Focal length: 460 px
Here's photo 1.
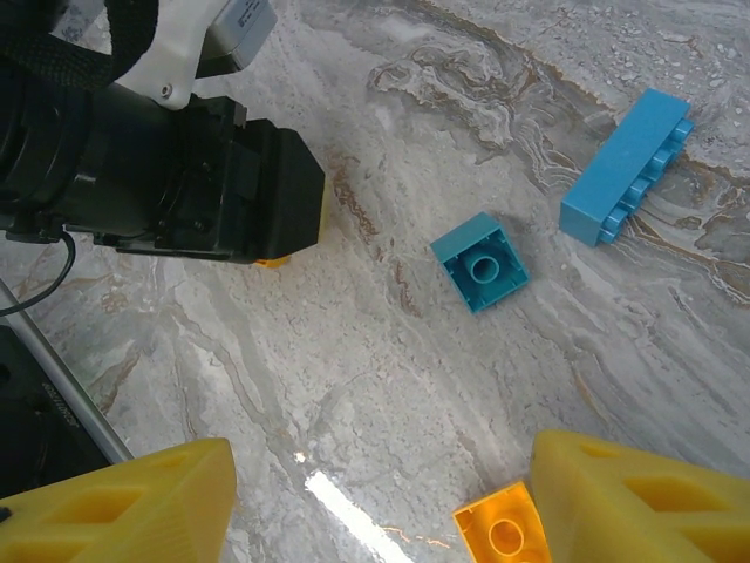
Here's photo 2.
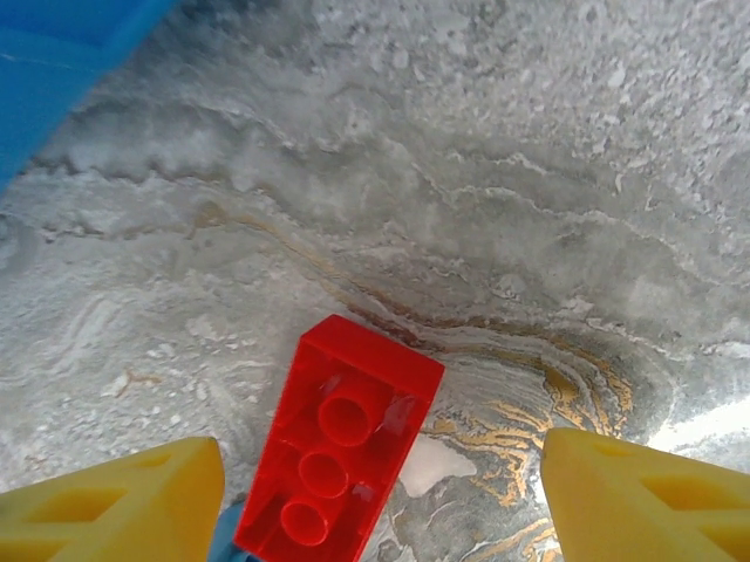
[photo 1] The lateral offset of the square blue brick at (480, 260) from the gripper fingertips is 4.6 centimetres to the right.
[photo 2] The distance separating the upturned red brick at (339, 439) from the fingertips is 1.5 centimetres.
